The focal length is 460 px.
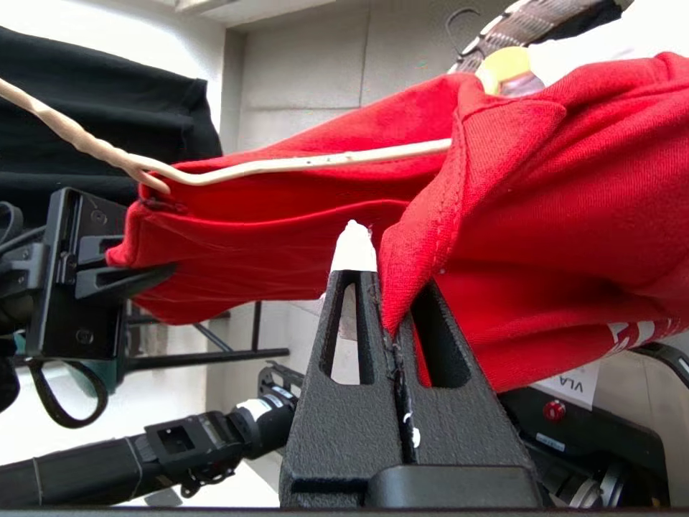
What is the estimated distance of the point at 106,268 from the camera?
0.27 m

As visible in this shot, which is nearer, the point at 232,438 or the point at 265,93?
the point at 232,438

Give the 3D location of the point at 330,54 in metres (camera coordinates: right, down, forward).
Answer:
(-0.041, -0.595, 1.344)

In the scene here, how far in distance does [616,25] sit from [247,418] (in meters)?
0.67

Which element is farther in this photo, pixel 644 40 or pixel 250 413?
pixel 250 413

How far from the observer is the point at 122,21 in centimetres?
135.2

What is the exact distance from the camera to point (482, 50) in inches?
24.81

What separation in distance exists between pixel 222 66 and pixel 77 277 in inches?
58.78

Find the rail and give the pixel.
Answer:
[207,359]

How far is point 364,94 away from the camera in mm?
1264

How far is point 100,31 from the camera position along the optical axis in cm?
132.2

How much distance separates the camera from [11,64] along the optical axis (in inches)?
24.63

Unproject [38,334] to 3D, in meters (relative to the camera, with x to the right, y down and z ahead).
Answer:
(-0.177, 0.044, 0.263)

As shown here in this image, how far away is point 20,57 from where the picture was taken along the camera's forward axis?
63.3cm

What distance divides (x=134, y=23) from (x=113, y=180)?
0.96 metres

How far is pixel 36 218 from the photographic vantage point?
635mm

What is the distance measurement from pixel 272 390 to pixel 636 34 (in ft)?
2.16

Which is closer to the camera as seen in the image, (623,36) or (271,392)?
(623,36)
